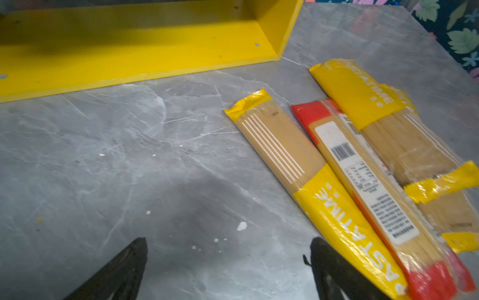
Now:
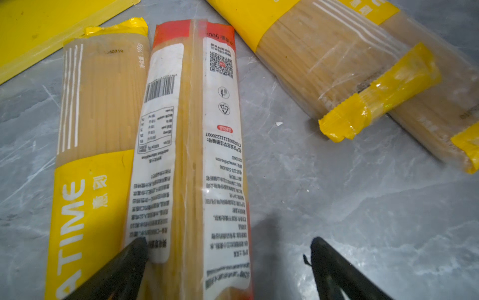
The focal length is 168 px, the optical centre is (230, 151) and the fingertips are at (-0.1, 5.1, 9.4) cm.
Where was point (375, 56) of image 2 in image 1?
[444, 160]
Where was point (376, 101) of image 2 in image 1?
[443, 186]
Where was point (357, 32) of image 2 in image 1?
[433, 143]
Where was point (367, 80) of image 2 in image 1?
[439, 173]
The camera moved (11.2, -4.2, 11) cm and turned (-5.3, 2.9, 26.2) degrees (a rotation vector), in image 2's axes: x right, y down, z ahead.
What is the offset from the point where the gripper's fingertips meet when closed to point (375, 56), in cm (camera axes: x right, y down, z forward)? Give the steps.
In image 1: (444, 160)
Lens distortion: small, but non-square pixels can throw off triangulation
Depth ≈ 12.8 cm
Right of the camera ≈ 11.2 cm
Down from the camera ≈ -6.9 cm
From the fingertips = (right, down, depth) − fingertips = (11.2, -6.9, 12.8) − (-0.1, 5.1, 9.4) = (11.3, -12.0, 3.4) cm
Between the fingers? no
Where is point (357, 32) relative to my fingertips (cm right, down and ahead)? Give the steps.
In image 1: (433, 143)
Lens distortion: small, but non-square pixels can throw off triangulation
Depth ≈ 13.7 cm
Right of the camera ≈ 10.5 cm
Down from the camera ≈ -9.1 cm
From the fingertips = (right, down, depth) − fingertips = (10.5, -9.1, 13.7) − (-0.1, 5.1, 9.4) = (10.6, -14.2, 4.3) cm
Between the fingers? no
